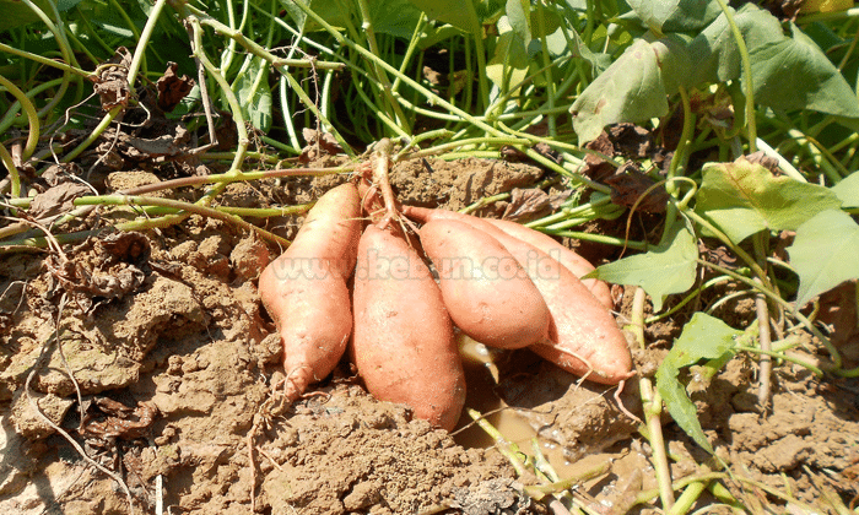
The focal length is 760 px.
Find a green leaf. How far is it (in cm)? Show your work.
Pixel: (757, 200)
Endpoints: (698, 195), (839, 205)
Apparent span = √((839 − 698)² + (205 − 195)²) = 141 px
Real span ≈ 9.4 cm
Depth = focal length × real span ÷ apparent span = 760 × 9.4 ÷ 141 = 50.7 cm
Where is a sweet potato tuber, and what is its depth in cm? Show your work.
Pixel: (567, 309)
Endpoints: (405, 206), (628, 375)
Apparent span = √((628 − 405)² + (375 − 206)²) = 280 px
Real span ≈ 19.1 cm
Depth = focal length × real span ÷ apparent span = 760 × 19.1 ÷ 280 = 51.8 cm
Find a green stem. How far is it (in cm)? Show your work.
Pixel: (653, 410)
Endpoints: (636, 289), (665, 510)
Apparent span = √((665 − 636)² + (510 − 289)²) = 223 px
Real span ≈ 14.1 cm
Depth = focal length × real span ÷ apparent span = 760 × 14.1 ÷ 223 = 48.1 cm
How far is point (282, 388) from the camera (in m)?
0.482
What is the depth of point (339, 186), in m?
0.593
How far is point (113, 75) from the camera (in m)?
0.529
